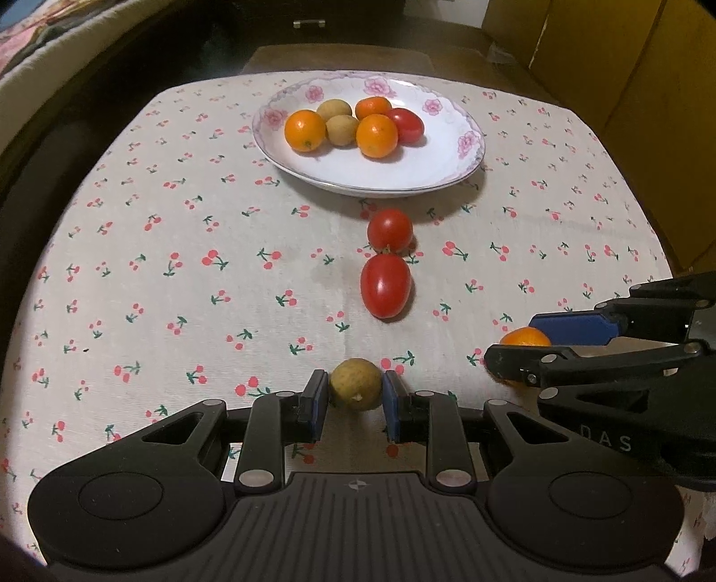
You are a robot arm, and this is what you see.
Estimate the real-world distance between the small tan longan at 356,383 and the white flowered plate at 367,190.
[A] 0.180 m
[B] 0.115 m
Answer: B
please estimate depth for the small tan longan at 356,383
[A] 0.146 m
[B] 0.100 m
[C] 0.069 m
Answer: A
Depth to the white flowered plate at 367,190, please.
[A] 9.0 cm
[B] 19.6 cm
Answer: B
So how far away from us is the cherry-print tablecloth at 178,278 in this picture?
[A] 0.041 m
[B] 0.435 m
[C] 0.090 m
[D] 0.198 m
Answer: D
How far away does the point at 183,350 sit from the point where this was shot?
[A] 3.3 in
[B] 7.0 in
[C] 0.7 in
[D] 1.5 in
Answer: B
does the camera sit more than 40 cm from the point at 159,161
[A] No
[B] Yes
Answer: A
